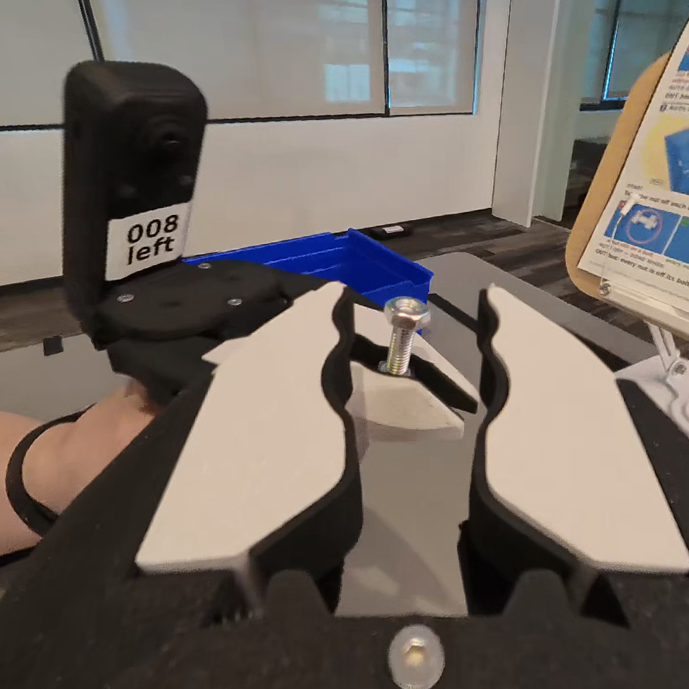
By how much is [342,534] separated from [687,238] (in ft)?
1.397

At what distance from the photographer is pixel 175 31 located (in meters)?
2.480

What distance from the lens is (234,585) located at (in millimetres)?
65

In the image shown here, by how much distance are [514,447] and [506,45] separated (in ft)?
12.563

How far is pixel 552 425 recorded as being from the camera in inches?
3.06

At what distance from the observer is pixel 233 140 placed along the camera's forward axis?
2.743 meters

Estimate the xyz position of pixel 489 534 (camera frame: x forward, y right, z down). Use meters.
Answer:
(0.071, 0.023, 0.029)

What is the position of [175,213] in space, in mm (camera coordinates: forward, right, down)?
(213, -68, -56)

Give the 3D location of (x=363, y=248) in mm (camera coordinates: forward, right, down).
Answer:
(693, 35, -141)

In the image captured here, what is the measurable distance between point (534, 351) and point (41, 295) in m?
3.003

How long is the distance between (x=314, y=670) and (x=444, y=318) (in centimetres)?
64.8

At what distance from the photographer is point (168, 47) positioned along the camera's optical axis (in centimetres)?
250.4

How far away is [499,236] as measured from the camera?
324.4cm

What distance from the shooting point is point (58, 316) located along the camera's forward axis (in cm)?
245.2

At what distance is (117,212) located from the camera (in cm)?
19.1

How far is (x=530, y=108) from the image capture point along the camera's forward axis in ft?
10.052

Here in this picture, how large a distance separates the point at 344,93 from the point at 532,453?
3.258 m

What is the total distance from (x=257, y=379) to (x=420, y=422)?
0.076 m
